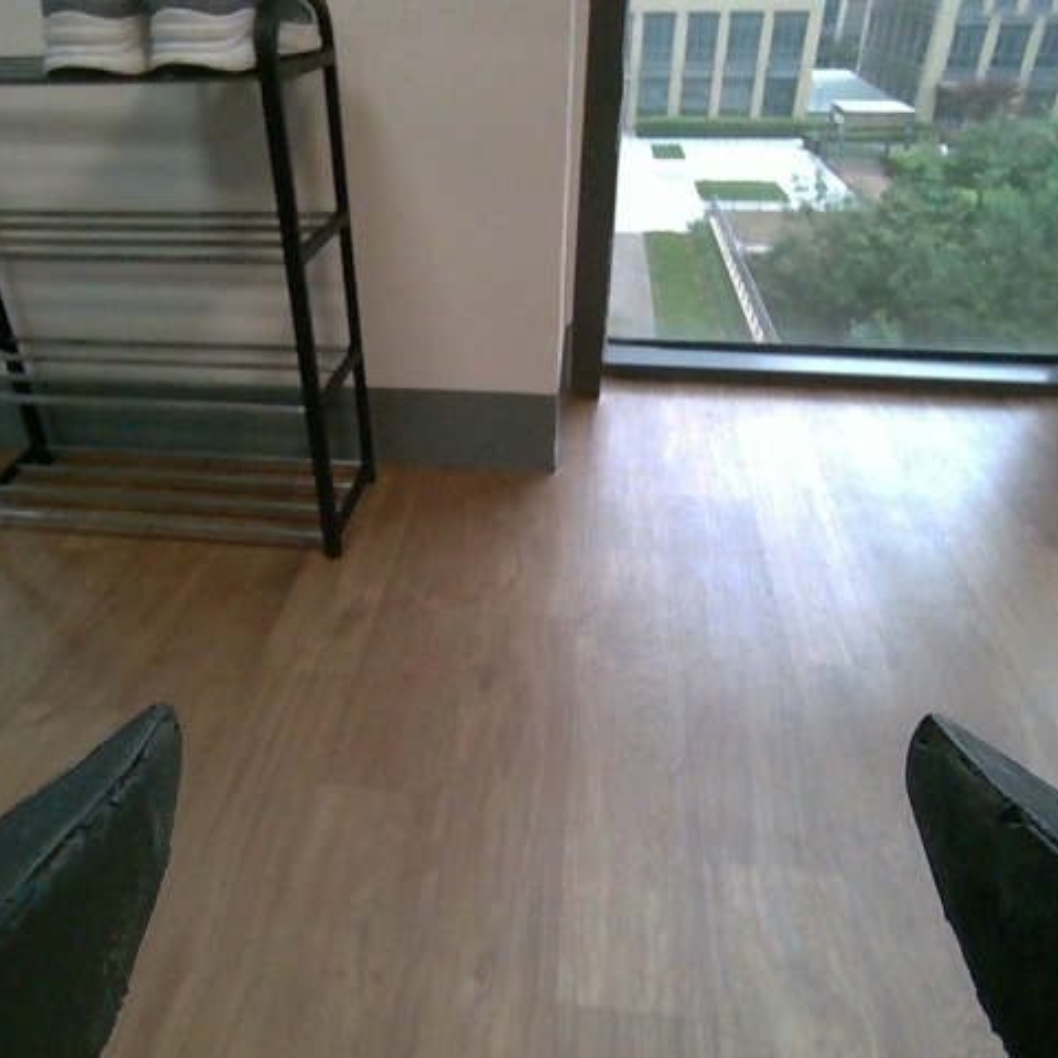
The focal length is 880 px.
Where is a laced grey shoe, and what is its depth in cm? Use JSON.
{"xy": [89, 34], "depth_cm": 75.9}
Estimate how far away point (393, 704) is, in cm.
84.8
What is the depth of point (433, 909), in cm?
66.2
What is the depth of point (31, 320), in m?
1.146
